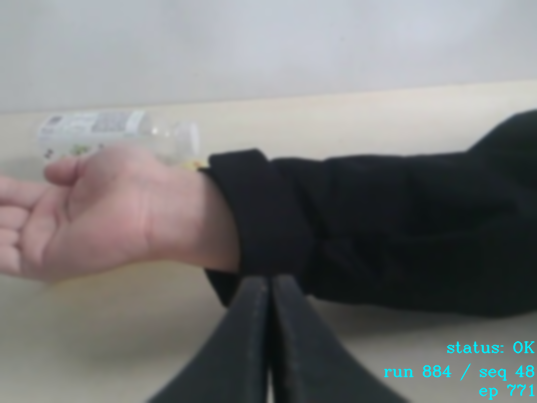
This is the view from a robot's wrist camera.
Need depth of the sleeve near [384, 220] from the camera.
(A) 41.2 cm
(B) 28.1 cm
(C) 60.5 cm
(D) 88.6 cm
B

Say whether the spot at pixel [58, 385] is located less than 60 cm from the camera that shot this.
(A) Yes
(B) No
A

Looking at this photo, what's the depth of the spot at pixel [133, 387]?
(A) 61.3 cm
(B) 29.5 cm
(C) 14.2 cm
B

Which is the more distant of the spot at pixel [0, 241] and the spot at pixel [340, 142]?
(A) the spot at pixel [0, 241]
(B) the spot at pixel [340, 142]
B

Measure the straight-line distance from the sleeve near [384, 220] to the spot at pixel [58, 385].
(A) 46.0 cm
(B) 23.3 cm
B

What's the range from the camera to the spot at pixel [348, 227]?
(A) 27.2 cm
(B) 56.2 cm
A

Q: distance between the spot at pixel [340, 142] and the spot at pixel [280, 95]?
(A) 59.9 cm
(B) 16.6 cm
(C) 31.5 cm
B

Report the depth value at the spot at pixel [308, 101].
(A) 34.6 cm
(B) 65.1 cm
B

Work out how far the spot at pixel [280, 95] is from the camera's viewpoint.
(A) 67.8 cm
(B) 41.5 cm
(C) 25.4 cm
A

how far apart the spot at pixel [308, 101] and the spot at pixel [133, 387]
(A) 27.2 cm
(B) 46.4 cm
B

